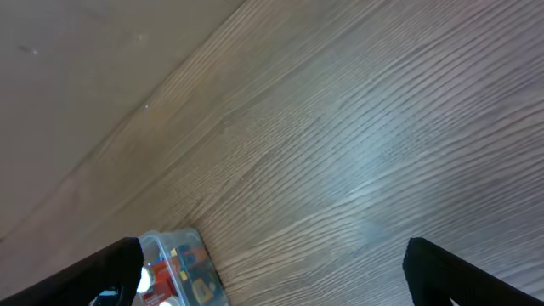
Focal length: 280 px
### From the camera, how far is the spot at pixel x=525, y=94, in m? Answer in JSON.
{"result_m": 0.318}

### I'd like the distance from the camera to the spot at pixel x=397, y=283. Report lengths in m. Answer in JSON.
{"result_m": 0.370}

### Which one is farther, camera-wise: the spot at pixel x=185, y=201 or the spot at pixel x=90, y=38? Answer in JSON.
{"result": "spot at pixel x=185, y=201"}

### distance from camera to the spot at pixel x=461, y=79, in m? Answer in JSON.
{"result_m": 0.346}

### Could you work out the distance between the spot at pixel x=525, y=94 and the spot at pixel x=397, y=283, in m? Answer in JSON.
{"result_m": 0.279}

